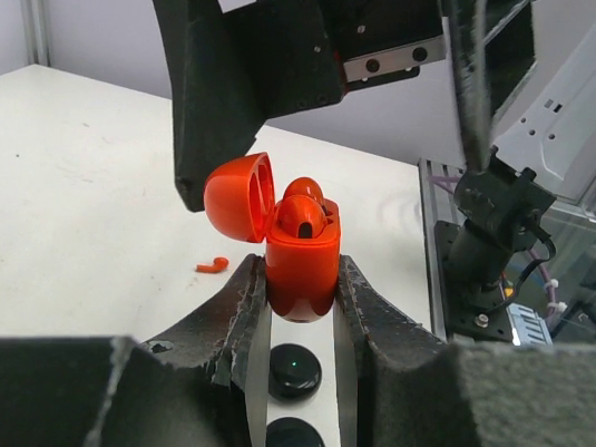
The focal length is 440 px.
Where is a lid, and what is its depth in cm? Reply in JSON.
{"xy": [240, 198], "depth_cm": 11.4}
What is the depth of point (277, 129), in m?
0.751
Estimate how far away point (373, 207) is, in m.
0.602
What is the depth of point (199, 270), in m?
0.432
